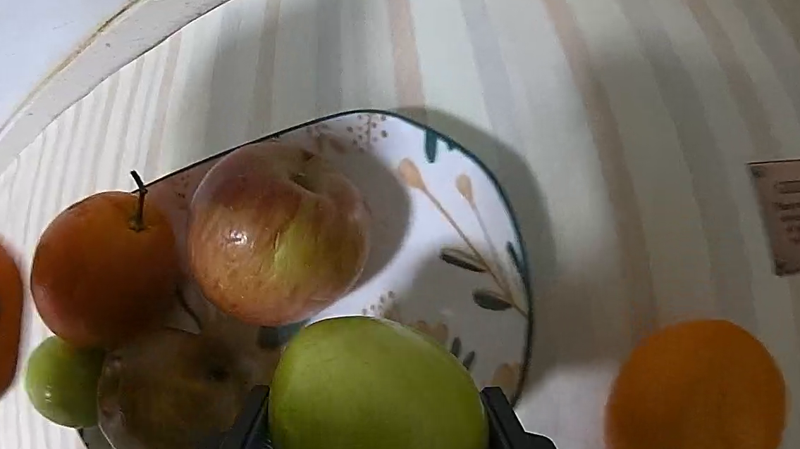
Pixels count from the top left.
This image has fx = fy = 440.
A gripper closing on the apple at (278, 239) needs an opening of about 2.4 inches.
